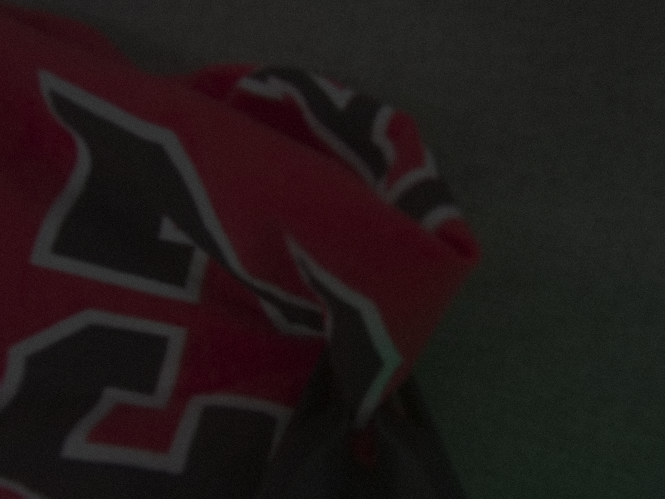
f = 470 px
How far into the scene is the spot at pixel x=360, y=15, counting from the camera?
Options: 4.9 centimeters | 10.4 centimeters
10.4 centimeters
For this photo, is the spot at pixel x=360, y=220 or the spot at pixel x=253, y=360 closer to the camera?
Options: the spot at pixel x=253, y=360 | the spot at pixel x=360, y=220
the spot at pixel x=360, y=220
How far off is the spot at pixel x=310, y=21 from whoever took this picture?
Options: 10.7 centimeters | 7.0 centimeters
10.7 centimeters
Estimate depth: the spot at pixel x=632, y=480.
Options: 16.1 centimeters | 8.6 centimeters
8.6 centimeters
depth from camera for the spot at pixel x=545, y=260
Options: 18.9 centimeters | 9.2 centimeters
9.2 centimeters
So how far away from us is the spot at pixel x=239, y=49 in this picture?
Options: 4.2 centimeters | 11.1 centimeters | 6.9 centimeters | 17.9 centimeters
11.1 centimeters
